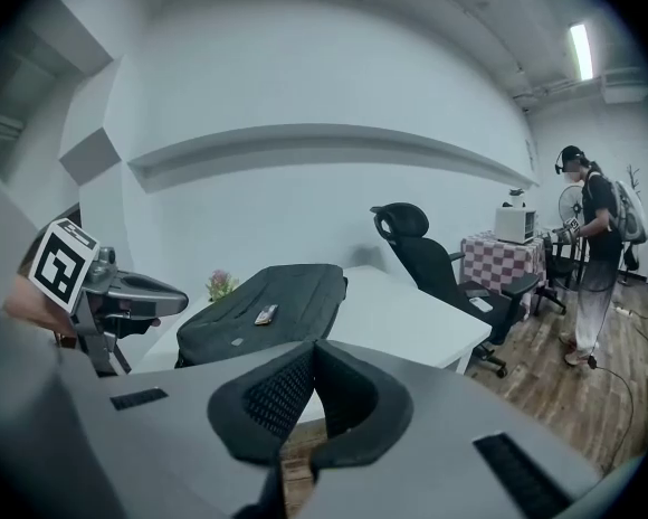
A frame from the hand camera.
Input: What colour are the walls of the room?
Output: White
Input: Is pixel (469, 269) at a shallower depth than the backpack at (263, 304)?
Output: No
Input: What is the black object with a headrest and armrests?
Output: It is an office chair.
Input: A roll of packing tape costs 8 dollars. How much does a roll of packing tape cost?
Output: 8 dollars
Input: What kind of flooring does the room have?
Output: The room has a wood-look plank floor.
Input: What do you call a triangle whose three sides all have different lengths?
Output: A scalene triangle
